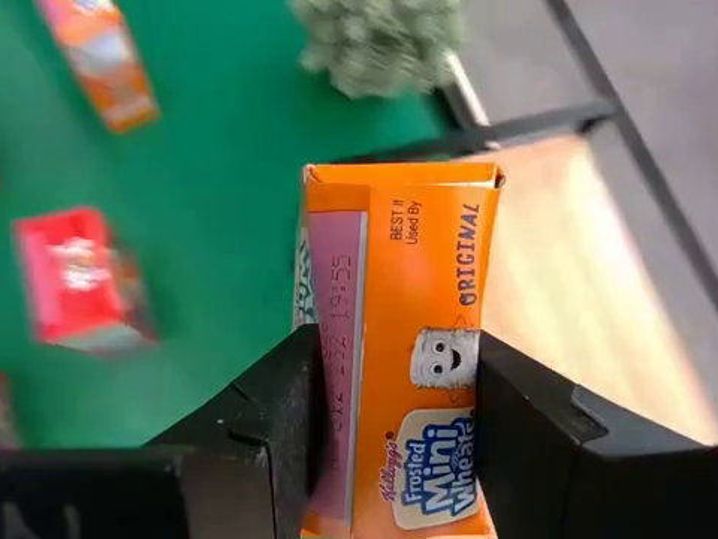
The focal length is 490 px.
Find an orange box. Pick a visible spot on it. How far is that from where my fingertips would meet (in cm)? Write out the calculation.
Where the fingertips would meet: pixel (399, 354), depth ≈ 10.9 cm
Orange box: pixel (106, 57), depth ≈ 34.7 cm
Forward = object depth - fingertip depth = 34.7 - 10.9 = 23.8 cm
Right of the fingertips ≈ -18.6 cm
Down from the fingertips ≈ -17.1 cm
Straight-line distance = √(forward² + right² + down²) = √(23.8² + (-18.6)² + (-17.1)²) = 34.7 cm
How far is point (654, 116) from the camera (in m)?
1.588
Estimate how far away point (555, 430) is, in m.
0.063
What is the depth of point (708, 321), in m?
1.422
